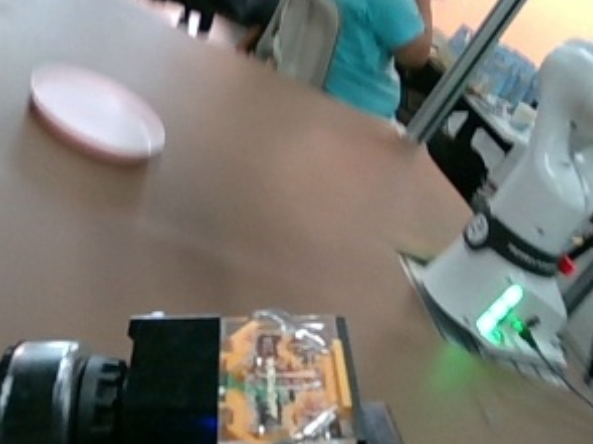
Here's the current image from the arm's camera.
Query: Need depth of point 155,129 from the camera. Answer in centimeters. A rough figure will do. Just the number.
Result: 103
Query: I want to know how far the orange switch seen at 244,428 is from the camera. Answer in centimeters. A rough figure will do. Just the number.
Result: 13
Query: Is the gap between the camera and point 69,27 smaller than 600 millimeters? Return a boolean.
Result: False
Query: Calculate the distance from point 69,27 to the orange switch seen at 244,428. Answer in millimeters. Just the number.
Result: 1179
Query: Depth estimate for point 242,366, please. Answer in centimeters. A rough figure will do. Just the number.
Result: 15
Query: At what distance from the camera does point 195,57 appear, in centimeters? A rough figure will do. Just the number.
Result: 142
